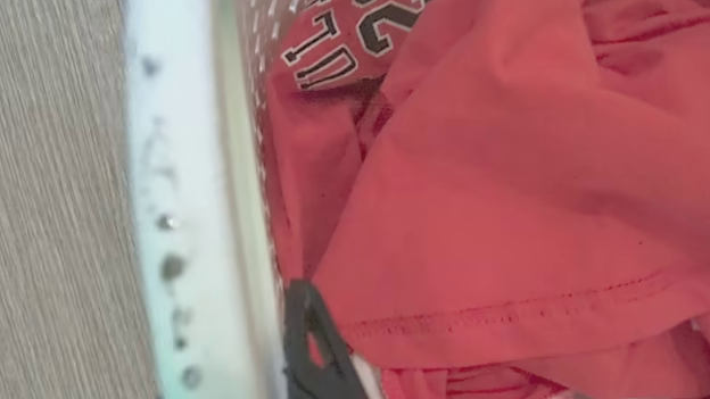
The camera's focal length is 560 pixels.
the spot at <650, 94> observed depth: 16.2 cm
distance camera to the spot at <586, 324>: 15.2 cm
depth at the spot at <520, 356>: 15.2 cm
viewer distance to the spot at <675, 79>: 16.5 cm
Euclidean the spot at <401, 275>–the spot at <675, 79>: 9.3 cm
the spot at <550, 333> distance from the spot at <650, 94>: 7.0 cm
